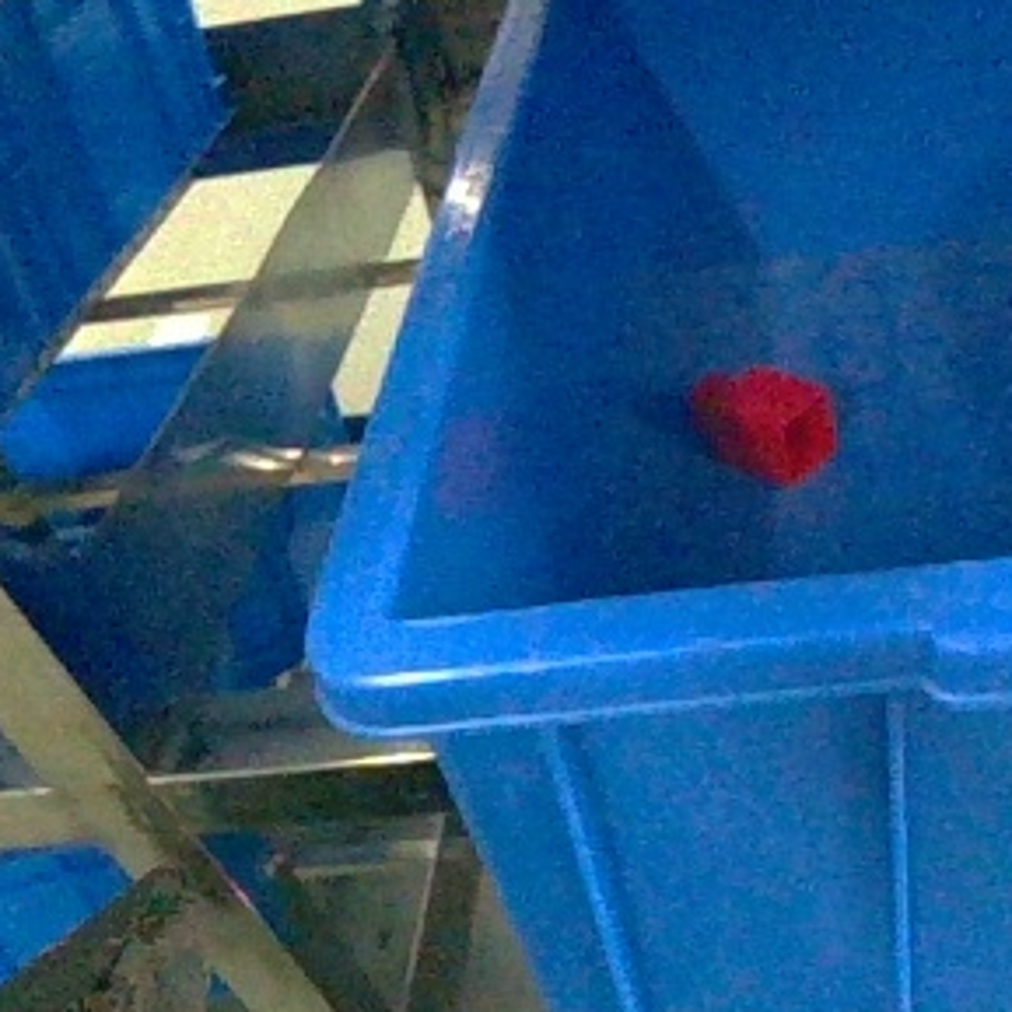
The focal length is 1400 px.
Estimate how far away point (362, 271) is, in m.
0.89
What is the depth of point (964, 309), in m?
0.65
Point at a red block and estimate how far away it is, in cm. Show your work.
Position in the image: (765, 418)
Edge pixels: (702, 427), (835, 427)
Size in the image = 835 - 702 = 133 px
Actual size ~ 5.5 cm
Distance = focal length * actual size / size in the image = 1400 * 5.5 / 133 = 57.9 cm
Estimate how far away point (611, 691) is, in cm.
25.3
